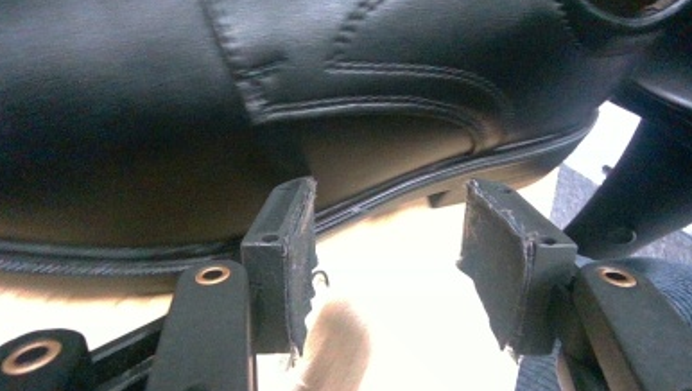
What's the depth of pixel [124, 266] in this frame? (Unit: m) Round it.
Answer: 0.12 m
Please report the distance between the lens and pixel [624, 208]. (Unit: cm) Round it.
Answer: 33 cm
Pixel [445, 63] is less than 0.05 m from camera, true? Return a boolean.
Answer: false
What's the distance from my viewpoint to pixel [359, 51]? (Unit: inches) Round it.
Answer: 4 in
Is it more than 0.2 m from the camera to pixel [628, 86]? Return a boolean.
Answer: true
